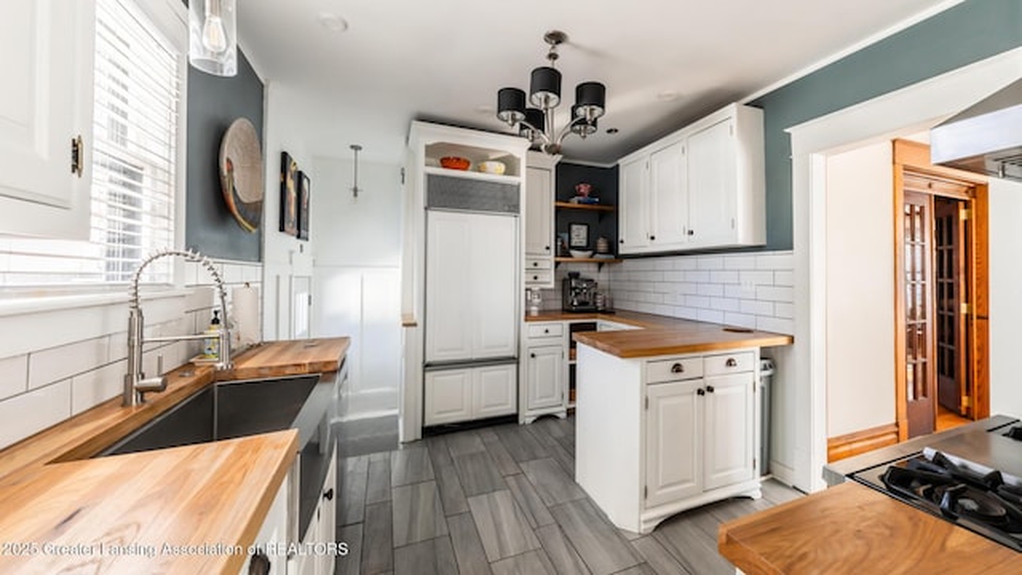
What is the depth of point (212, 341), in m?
1.509
